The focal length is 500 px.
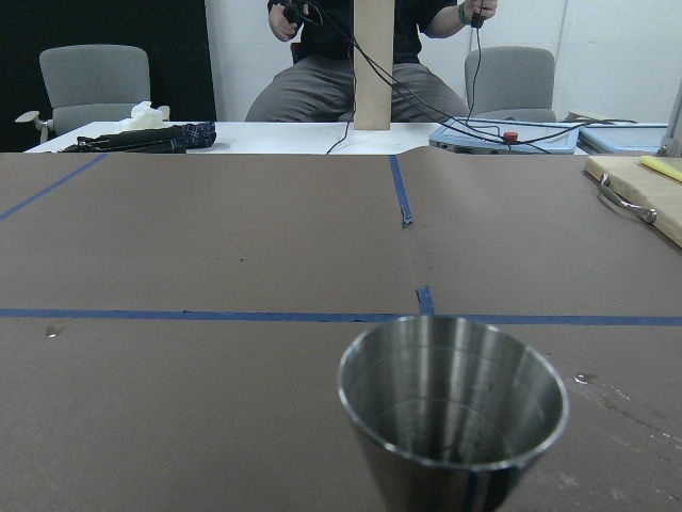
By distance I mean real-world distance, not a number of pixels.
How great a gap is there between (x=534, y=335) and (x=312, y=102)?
4.131ft

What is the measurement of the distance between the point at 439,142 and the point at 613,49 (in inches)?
73.82

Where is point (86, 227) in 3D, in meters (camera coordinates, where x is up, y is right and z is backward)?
(0.030, -0.244, -0.475)

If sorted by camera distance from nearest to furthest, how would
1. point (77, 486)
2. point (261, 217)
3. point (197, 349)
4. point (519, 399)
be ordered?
point (519, 399), point (77, 486), point (197, 349), point (261, 217)

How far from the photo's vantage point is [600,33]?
235.7cm

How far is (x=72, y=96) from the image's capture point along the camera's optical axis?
2.169 metres

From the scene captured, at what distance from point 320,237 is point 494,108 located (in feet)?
6.085

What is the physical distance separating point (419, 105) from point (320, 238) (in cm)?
108.4

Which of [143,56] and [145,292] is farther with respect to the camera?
[143,56]

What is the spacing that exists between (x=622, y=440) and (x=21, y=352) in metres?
0.343

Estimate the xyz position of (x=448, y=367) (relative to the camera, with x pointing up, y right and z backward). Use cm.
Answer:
(-2.9, 2.9, -13.3)

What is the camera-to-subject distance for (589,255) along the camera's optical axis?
0.417 m

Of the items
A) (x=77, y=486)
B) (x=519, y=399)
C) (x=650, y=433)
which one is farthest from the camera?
(x=650, y=433)

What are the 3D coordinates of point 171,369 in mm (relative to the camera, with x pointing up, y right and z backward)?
(-65, -100, -291)

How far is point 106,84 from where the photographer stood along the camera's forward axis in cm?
218.9

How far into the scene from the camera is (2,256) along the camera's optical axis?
420 millimetres

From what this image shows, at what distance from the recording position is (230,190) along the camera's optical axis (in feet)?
1.857

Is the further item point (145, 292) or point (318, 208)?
point (318, 208)

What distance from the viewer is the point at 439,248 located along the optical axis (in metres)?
0.431

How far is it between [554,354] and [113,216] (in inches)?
16.64

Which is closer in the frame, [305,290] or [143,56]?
[305,290]

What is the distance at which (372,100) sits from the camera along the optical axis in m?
1.239

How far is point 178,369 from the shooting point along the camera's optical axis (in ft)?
0.954
